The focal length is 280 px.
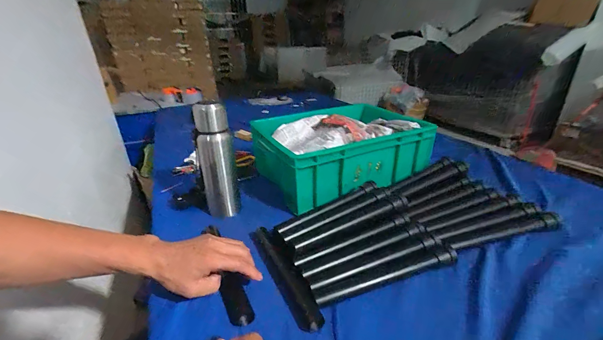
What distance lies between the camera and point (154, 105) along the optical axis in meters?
1.619

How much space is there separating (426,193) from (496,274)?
0.212 m

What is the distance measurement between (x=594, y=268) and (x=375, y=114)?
580mm

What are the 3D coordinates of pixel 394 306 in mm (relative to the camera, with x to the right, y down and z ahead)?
(130, 191, 388)

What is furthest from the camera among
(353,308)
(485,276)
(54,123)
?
(54,123)

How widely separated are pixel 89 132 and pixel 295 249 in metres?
1.212

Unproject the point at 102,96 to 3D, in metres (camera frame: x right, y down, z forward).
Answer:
(-0.869, -0.320, 1.213)

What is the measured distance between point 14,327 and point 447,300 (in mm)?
755

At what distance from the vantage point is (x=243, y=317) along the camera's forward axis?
385 millimetres

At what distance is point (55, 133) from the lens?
3.641 feet

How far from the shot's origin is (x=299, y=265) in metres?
0.451

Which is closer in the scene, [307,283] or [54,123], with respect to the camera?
[307,283]

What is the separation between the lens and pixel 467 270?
1.450ft

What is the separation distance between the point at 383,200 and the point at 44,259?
52.6 centimetres

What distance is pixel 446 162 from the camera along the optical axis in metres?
0.690

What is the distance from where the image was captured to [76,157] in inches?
45.59

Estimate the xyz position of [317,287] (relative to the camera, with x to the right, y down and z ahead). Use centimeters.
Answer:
(2.4, 17.4, 41.1)

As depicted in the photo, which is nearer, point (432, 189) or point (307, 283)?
point (307, 283)

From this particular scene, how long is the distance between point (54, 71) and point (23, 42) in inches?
4.66

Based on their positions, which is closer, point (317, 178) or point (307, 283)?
point (307, 283)

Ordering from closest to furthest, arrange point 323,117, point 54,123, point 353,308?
point 353,308 → point 323,117 → point 54,123

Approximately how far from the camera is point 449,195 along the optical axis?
0.615 meters

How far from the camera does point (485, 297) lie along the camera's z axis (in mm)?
408
